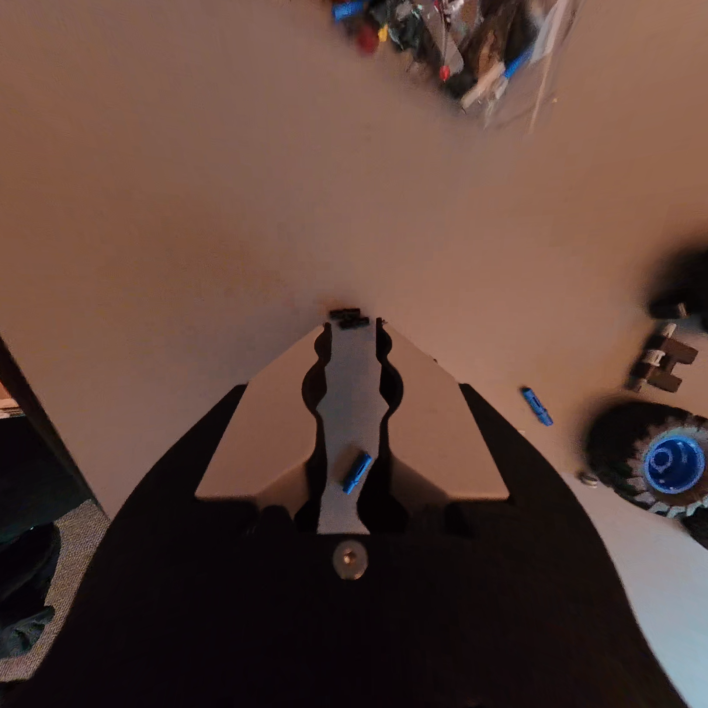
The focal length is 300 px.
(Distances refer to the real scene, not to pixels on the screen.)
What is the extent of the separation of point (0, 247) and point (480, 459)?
24.2 centimetres

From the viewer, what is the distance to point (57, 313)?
0.157m

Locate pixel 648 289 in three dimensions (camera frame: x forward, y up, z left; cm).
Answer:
(16.4, 3.6, -16.3)

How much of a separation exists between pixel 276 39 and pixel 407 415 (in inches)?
7.61

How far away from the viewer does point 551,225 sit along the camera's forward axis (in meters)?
0.160

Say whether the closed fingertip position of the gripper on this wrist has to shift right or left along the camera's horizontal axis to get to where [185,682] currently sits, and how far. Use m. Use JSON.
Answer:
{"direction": "left", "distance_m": 0.022}

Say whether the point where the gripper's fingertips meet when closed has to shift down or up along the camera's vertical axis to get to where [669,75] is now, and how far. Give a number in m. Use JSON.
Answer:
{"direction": "up", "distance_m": 0.129}

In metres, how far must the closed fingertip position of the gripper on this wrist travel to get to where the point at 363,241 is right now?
0.046

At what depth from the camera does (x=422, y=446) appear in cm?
7.4

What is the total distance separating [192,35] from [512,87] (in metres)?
0.163

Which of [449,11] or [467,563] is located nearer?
[467,563]

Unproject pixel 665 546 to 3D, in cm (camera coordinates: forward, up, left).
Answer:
(17.7, -11.5, -18.6)

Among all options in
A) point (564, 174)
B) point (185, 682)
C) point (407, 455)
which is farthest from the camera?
point (564, 174)

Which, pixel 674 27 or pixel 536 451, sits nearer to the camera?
pixel 536 451

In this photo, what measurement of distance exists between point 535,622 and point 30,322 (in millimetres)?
235

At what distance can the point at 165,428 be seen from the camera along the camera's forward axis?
0.165 metres

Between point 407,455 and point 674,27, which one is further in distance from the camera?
point 674,27

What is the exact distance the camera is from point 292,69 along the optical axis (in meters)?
0.150

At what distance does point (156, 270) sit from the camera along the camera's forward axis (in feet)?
0.516

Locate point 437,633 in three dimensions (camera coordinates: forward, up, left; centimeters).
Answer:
(4.2, -3.9, -1.2)

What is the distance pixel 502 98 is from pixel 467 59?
27mm

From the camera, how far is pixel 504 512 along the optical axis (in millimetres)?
61

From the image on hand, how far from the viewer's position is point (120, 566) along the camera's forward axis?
5.2 cm

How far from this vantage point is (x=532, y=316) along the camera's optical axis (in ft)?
0.539

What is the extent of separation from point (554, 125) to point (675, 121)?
0.210ft

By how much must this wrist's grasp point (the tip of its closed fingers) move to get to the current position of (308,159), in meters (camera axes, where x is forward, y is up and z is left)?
(0.002, 0.086, 0.024)

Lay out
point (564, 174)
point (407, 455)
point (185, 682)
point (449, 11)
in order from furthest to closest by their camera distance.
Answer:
1. point (564, 174)
2. point (449, 11)
3. point (407, 455)
4. point (185, 682)
